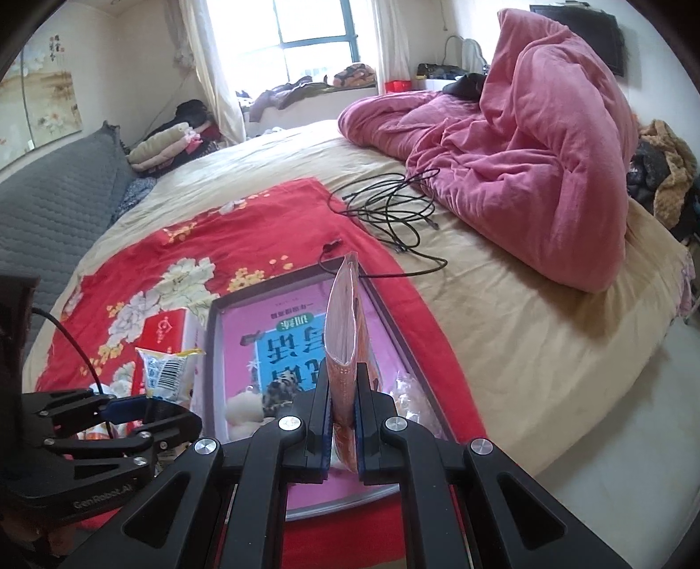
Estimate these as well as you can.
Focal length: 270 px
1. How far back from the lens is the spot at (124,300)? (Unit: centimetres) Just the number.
47.1
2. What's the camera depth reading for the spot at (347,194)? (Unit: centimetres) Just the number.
64.9
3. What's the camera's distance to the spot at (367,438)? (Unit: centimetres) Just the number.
7.1
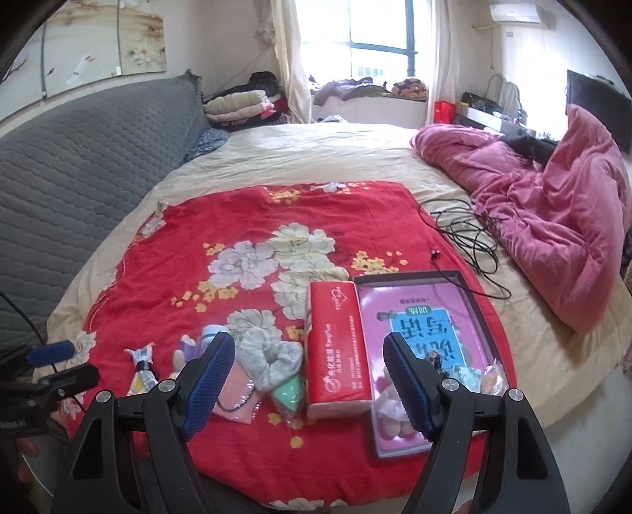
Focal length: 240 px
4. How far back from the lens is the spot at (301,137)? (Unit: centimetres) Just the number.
130.0
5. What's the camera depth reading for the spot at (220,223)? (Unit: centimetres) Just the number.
63.9
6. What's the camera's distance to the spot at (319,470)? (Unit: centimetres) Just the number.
23.1
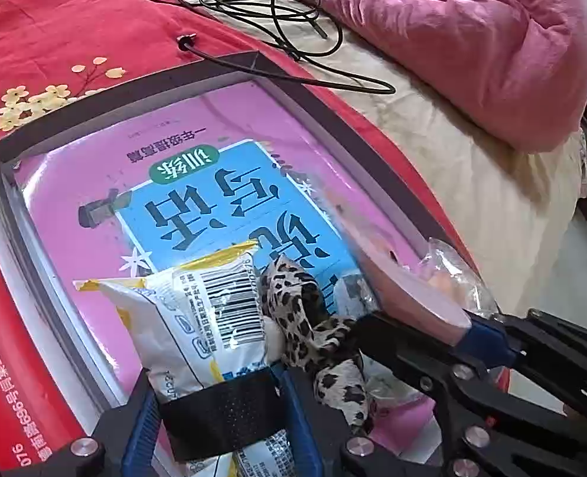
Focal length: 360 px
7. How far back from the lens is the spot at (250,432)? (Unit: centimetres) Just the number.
8.8
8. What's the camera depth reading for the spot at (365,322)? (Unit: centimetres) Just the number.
13.8
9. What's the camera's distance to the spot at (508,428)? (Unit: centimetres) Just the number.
8.2
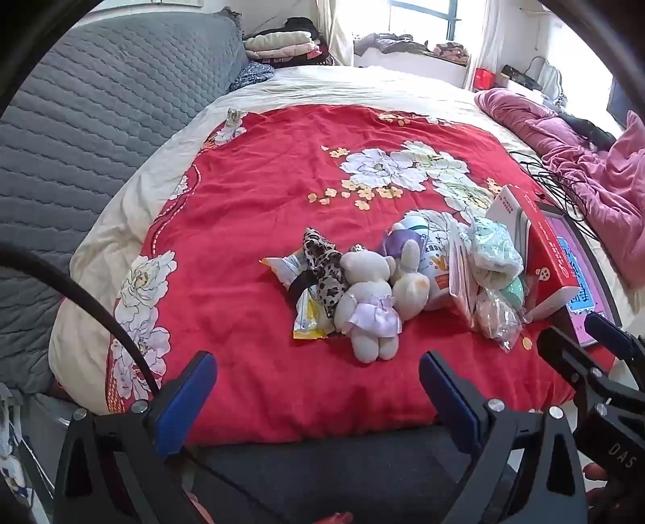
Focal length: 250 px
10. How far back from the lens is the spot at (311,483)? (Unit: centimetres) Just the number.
16.1
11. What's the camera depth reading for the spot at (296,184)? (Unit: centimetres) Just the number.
38.4
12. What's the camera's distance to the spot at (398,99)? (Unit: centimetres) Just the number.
74.2
